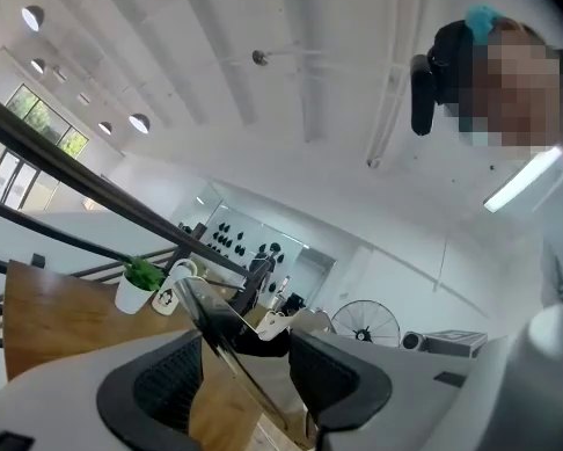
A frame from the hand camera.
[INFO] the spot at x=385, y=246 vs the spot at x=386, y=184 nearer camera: The spot at x=385, y=246.
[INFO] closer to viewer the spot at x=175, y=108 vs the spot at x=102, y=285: The spot at x=102, y=285.
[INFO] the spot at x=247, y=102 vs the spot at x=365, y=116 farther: The spot at x=247, y=102.
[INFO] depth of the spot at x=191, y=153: 3.63 metres.
